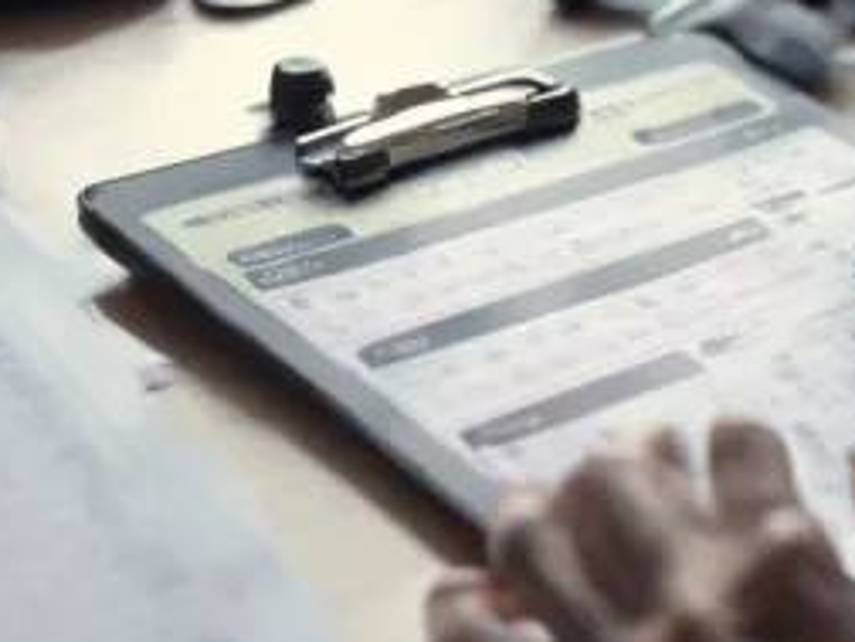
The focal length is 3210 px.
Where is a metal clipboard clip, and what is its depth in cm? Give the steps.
Pixel: (435, 127)
Endpoints: (296, 157), (575, 93)
Apparent size = √((575 − 296)² + (157 − 93)²) = 286 px
Real size ≈ 7.9 cm
Depth = focal length × real size ÷ apparent size = 3210 × 7.9 ÷ 286 = 88.7 cm
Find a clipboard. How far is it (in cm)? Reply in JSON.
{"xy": [761, 331], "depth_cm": 80.8}
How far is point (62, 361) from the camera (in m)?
0.798
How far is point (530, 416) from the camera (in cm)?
77.4
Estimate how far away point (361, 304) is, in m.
0.814
